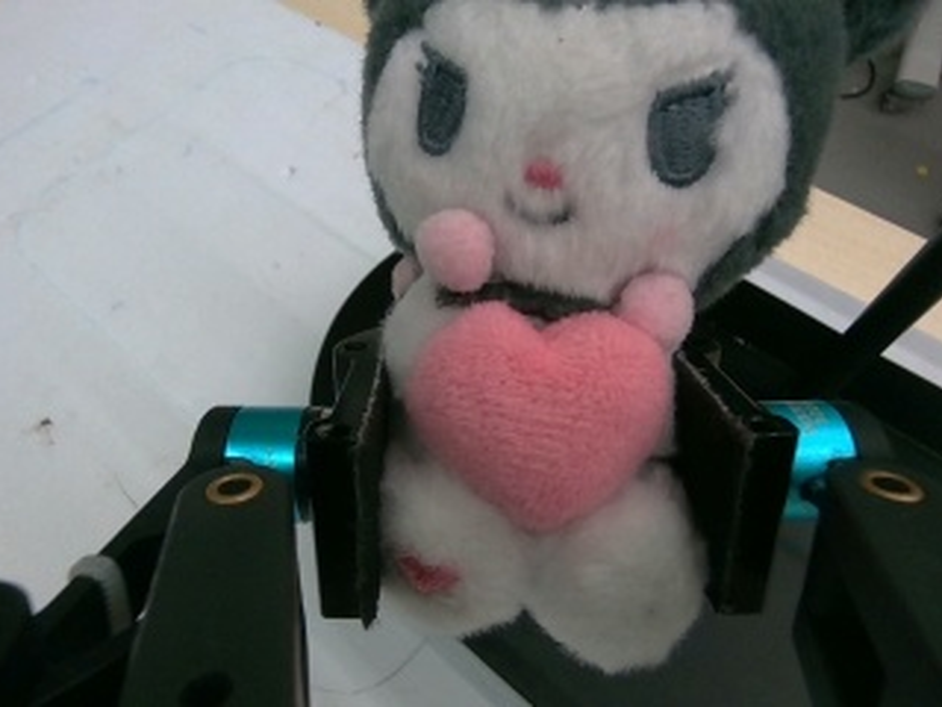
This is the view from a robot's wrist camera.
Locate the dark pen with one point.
Not in view
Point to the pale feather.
No pale feather in this image
